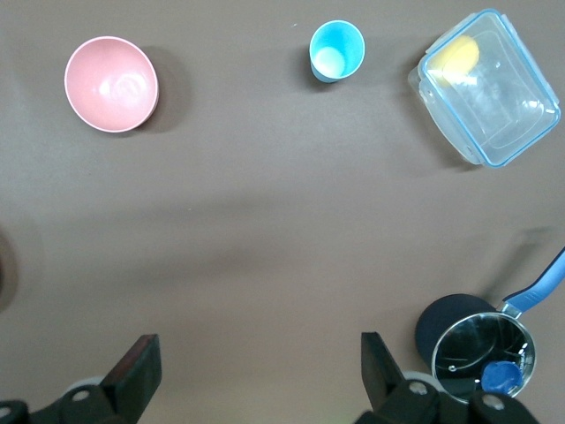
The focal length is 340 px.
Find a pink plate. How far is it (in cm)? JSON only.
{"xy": [110, 77], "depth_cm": 53.6}
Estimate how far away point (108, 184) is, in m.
0.58
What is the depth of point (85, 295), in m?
0.61
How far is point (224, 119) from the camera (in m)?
0.56
